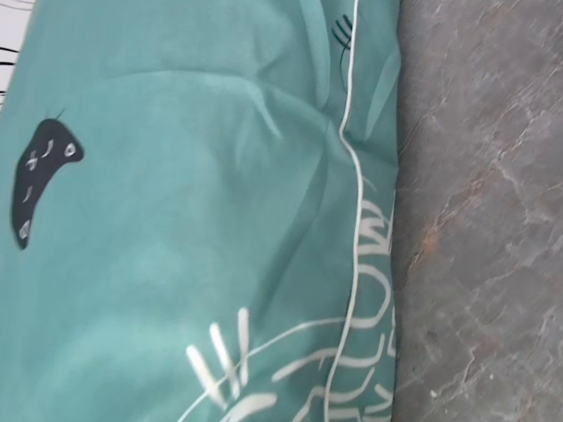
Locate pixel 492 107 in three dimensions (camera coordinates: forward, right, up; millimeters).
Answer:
(242, 147, 68)

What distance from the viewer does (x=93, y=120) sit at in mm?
220

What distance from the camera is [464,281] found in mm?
222

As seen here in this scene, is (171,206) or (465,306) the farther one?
(465,306)

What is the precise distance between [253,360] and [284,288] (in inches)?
1.24

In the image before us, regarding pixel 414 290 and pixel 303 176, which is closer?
pixel 303 176

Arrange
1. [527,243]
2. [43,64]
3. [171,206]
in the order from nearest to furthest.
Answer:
[171,206], [527,243], [43,64]

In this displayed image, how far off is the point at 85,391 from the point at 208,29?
0.16m

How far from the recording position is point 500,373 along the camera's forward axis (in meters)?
0.19

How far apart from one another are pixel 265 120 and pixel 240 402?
0.385 feet

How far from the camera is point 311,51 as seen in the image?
8.94 inches

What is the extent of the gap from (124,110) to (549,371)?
25.7cm

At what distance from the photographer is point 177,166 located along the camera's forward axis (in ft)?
0.59

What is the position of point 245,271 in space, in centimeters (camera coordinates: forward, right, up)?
(16.4, -1.3, -2.4)

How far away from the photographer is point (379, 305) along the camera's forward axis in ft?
0.70

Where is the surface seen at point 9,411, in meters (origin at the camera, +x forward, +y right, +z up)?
(0.212, -0.131, -0.094)

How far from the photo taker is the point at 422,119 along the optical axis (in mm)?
278

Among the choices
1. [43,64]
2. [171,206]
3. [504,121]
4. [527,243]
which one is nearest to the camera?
[171,206]

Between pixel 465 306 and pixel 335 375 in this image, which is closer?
pixel 335 375

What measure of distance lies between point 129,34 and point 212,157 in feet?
0.28

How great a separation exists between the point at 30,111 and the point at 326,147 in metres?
0.18

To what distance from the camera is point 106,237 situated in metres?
0.19

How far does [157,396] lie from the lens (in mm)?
156
